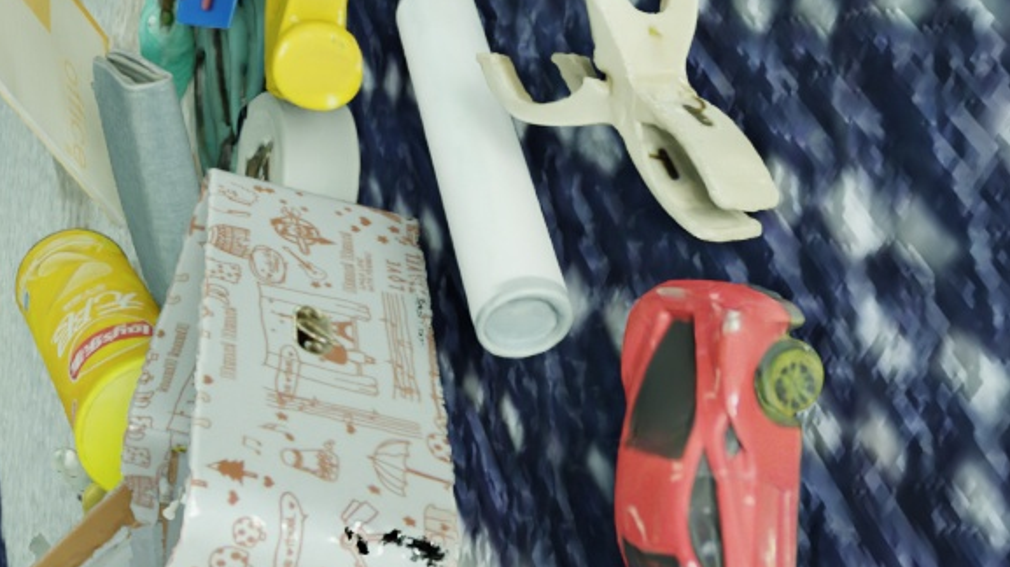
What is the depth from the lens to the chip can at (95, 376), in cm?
83.1
